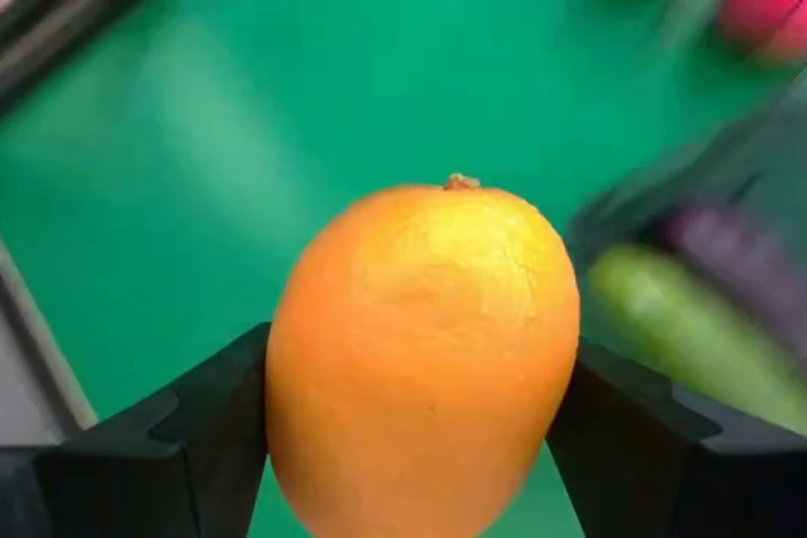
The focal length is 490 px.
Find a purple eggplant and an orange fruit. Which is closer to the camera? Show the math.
Purple eggplant: pixel (746, 254), depth: about 23.5 cm
Orange fruit: pixel (425, 359), depth: about 7.5 cm
Compare the depths: 7.5 < 23.5
Closer: orange fruit
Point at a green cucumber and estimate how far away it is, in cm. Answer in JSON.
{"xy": [671, 336], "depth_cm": 23.3}
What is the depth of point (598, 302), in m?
0.25
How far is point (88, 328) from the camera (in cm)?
34.3
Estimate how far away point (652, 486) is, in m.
0.07
